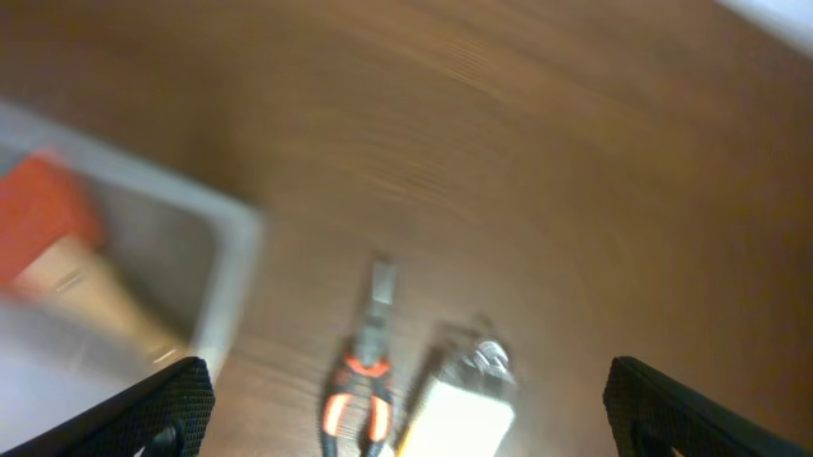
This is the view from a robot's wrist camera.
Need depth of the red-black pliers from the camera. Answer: 32.8 centimetres from the camera.
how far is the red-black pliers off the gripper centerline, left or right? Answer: That's 3.1 centimetres to the left.
